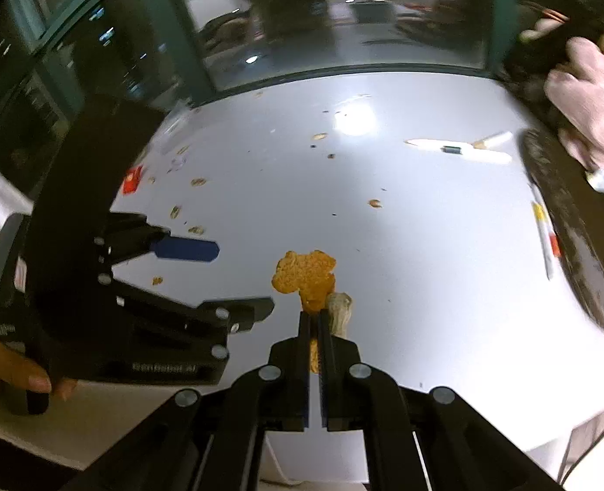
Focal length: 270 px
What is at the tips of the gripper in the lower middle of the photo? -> a lumpy orange-brown piece and a pale tan piece
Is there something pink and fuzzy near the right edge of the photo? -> Yes, a pink fuzzy item is at the upper right.
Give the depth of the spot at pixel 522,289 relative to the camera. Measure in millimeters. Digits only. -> 233
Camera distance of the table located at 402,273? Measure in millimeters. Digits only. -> 284
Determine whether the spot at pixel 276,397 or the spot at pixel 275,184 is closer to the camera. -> spot at pixel 276,397
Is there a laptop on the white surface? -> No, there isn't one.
